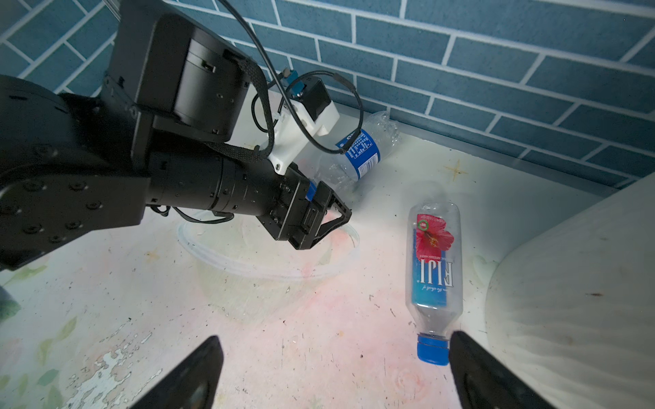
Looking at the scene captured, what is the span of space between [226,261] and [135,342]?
0.15 meters

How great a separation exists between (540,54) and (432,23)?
0.12 m

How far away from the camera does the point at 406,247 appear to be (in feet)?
1.03

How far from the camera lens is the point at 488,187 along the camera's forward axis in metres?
0.33

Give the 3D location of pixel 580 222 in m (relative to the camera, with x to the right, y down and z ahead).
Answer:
(0.197, 0.005, 0.184)

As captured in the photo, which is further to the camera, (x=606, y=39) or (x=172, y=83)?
(x=606, y=39)

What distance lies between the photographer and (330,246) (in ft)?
1.06

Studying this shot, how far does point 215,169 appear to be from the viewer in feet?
0.54

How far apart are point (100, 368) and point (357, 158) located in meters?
0.42

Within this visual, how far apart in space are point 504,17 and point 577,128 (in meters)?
0.17

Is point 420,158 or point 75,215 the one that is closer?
point 75,215

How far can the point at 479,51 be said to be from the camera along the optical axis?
0.27 meters

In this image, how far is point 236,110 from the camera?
14.9 centimetres

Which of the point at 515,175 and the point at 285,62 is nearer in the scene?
the point at 515,175

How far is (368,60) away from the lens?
33.9 centimetres

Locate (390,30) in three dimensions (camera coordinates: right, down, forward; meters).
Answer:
(0.073, -0.218, 0.292)

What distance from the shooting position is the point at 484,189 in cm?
33.1

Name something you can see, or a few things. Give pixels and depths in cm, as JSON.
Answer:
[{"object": "red flower label", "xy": [433, 237], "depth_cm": 26.0}, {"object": "blue label", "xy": [357, 156], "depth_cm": 31.0}]
